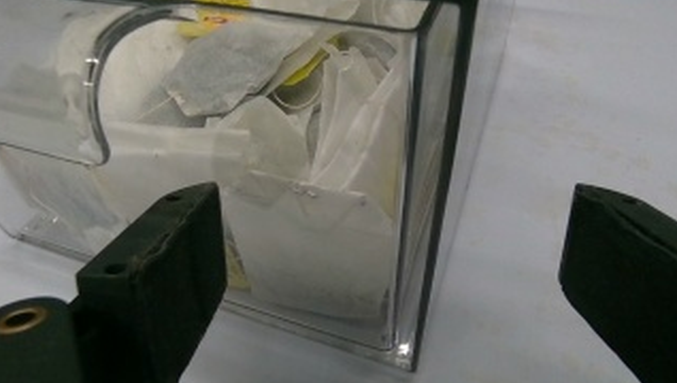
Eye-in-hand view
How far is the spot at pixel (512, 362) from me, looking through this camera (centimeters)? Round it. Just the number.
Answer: 13
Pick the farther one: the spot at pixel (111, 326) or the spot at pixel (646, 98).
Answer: spot at pixel (646, 98)
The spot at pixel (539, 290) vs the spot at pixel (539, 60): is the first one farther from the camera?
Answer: no
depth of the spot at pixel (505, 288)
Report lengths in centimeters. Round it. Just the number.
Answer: 15
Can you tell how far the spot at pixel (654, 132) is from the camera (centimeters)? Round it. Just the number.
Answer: 19
